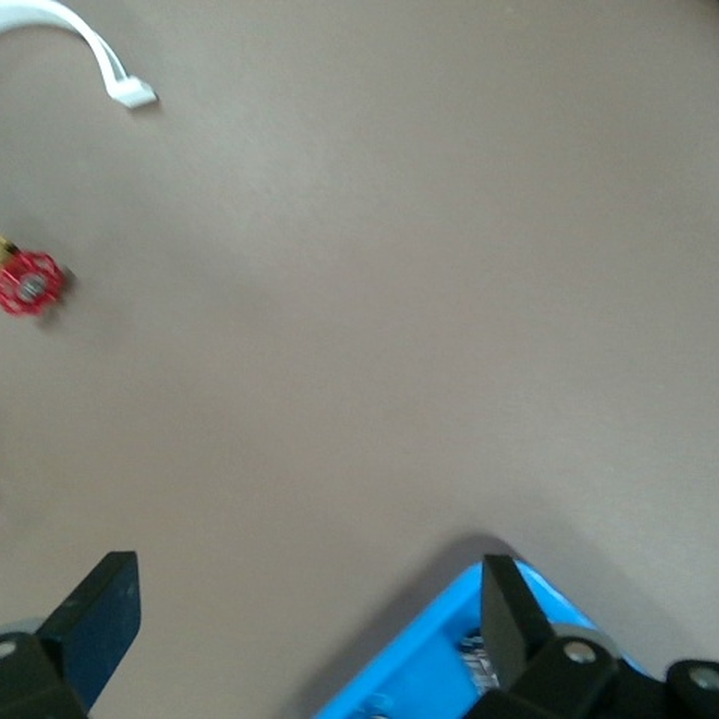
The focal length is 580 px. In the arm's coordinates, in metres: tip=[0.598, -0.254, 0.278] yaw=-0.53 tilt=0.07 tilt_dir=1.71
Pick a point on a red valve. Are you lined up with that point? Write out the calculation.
Red valve: at (24, 282)
Going straight down, the gripper lands at: (349, 433)
Offset right in the image ≈ -0.232 m
Offset up in the image ≈ 0.118 m
Image right, in the arm's axes = (cos(yaw), sin(yaw)) = (cos(-0.53), sin(-0.53)) = (0.863, -0.506)
Image up, in the arm's axes = (-sin(yaw), cos(yaw)) = (0.506, 0.863)
Move = offset right × image right + offset up × image up = -0.232 × (0.863, -0.506) + 0.118 × (0.506, 0.863) = (-0.141, 0.219) m
Goal = tip + move = (0.598, -0.254) + (-0.141, 0.219) = (0.457, -0.035) m
Length of the move = √((-0.141)² + 0.219²) = 0.260 m
Lined up (within 0.02 m)? 0.260 ≥ 0.02, so no
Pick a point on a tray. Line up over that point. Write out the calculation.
Tray: at (439, 667)
Going straight down, the gripper lands at: (349, 433)
Offset right in the image ≈ 0.067 m
Offset up in the image ≈ -0.186 m
Image right, in the arm's axes = (cos(yaw), sin(yaw)) = (cos(-0.53), sin(-0.53)) = (0.863, -0.506)
Image up, in the arm's axes = (-sin(yaw), cos(yaw)) = (0.506, 0.863)
Move = offset right × image right + offset up × image up = 0.067 × (0.863, -0.506) + (-0.186) × (0.506, 0.863) = (-0.036, -0.194) m
Goal = tip + move = (0.598, -0.254) + (-0.036, -0.194) = (0.562, -0.448) m
Length of the move = √((-0.036)² + (-0.194)²) = 0.197 m
Lined up before the move (within 0.02 m)? 0.197 ≥ 0.02, so no
